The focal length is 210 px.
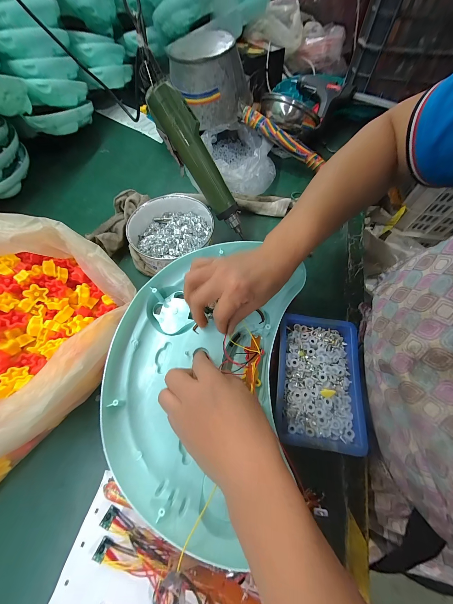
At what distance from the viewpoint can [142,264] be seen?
367 millimetres

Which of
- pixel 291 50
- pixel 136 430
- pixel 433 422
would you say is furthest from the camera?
pixel 291 50

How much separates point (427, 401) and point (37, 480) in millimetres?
406

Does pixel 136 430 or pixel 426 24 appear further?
pixel 426 24

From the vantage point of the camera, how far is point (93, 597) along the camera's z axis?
0.21 m

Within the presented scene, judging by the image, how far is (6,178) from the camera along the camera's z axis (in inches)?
16.07

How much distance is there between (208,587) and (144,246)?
1.346 feet

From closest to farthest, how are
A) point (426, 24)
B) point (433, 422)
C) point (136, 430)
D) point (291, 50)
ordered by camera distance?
point (433, 422) → point (136, 430) → point (426, 24) → point (291, 50)

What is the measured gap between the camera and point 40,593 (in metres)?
0.21

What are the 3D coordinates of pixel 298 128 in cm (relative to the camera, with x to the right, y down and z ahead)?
(14.5, -35.1, 43.5)

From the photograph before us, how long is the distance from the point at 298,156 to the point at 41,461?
2.114 feet

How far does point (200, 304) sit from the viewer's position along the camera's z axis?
0.816 ft

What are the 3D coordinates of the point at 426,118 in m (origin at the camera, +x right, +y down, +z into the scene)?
(0.200, -0.183, 0.215)

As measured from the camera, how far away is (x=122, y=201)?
0.37 meters

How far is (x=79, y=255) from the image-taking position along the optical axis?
0.30m

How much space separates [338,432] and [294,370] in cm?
7.4

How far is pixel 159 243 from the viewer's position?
35.7 cm

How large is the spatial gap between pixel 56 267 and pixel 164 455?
0.29 meters

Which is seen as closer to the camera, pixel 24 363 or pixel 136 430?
pixel 136 430

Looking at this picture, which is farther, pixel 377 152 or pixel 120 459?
pixel 377 152

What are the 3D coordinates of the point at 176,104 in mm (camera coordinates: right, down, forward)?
(-67, -262, 285)

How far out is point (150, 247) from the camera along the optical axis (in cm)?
35.5

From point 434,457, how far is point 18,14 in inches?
30.05
